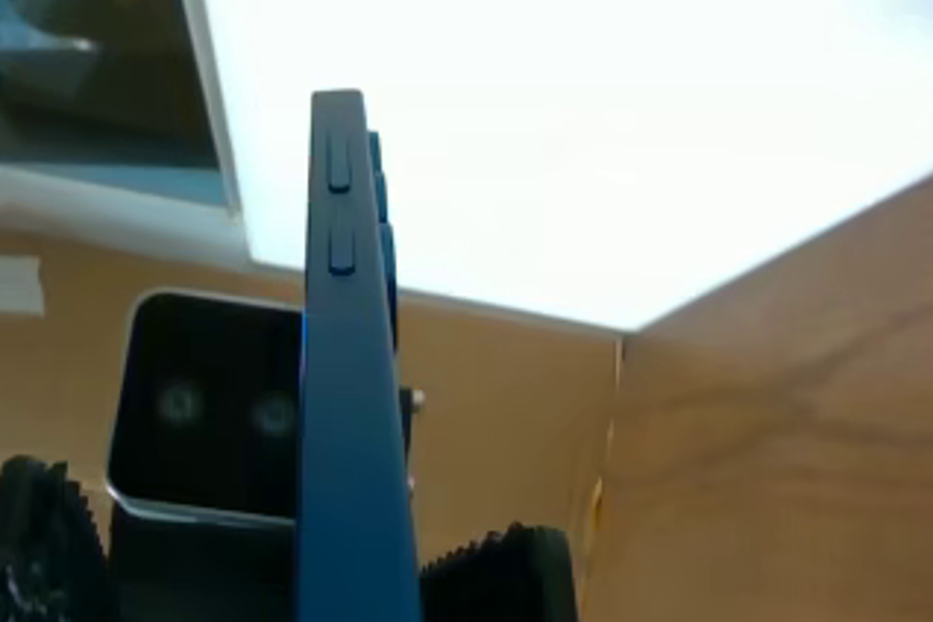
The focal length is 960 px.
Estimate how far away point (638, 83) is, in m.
0.452
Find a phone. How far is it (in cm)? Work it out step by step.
Pixel: (200, 450)
Opposite edges: (199, 519), (215, 297)
Apparent span = √((215 - 199)² + (519 - 297)²) = 223 px
Actual span ≈ 4.3 cm
Depth = focal length · actual span / apparent span = 960 · 4.3 / 223 = 18.5 cm
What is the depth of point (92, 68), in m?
0.748
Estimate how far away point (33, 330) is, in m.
0.862
